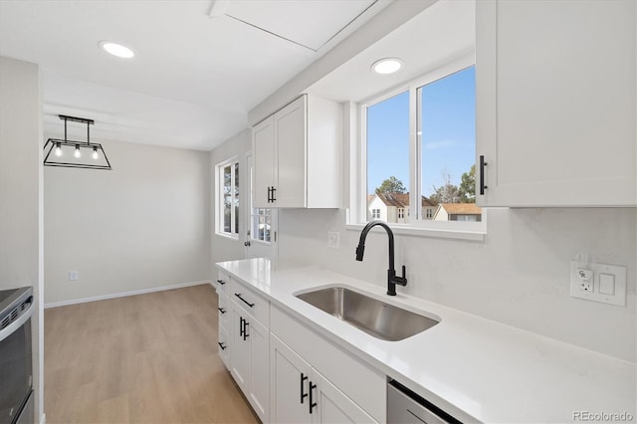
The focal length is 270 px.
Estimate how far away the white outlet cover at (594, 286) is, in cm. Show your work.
Edges: (569, 283), (626, 283)
Physical span ≈ 18.5 cm
Span in the image = 626 - 569 = 57 px
Distance = focal length × physical span / span in the image = 270 × 18.5 / 57 = 87.6 cm
